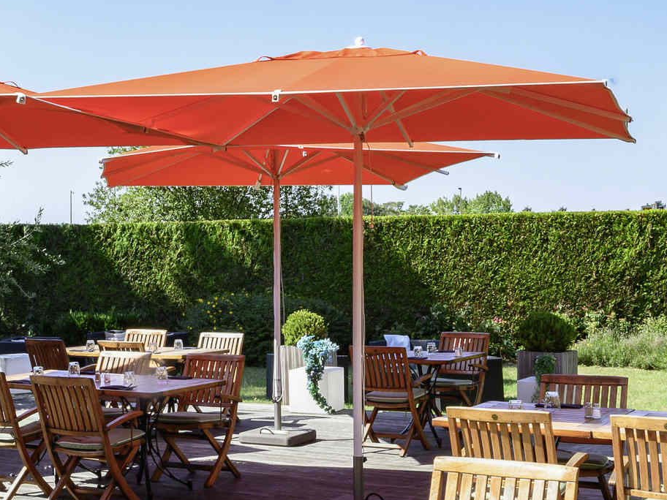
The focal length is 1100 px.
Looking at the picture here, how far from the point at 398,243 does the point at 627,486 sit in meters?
13.9

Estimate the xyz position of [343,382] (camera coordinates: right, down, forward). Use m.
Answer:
(0.11, 1.60, 13.22)

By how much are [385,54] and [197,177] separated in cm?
509

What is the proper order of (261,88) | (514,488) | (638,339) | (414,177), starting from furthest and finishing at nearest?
(638,339), (414,177), (261,88), (514,488)

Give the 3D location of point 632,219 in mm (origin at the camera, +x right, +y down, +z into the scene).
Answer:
(4935, -485, 18939)

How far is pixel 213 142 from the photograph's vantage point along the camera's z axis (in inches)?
306

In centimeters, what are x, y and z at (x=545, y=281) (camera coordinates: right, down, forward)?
(361, 55, 1928)

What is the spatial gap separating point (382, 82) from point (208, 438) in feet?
13.5

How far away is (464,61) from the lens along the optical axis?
5947 mm

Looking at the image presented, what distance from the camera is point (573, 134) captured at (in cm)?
702

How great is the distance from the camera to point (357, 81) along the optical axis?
5.47 meters

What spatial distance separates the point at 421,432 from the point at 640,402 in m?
4.54

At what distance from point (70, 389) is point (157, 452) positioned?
2179 millimetres

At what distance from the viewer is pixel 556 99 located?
6.01m

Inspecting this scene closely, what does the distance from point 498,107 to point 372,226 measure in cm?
1291

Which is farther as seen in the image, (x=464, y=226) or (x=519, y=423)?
(x=464, y=226)

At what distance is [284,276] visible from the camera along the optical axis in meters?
20.3

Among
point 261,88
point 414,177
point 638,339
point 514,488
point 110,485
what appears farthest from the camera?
point 638,339

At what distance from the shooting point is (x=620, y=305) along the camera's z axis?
1905 centimetres

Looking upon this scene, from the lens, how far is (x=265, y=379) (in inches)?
633

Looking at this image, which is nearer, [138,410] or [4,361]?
[138,410]

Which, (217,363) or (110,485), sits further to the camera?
(217,363)

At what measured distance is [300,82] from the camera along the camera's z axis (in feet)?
18.1
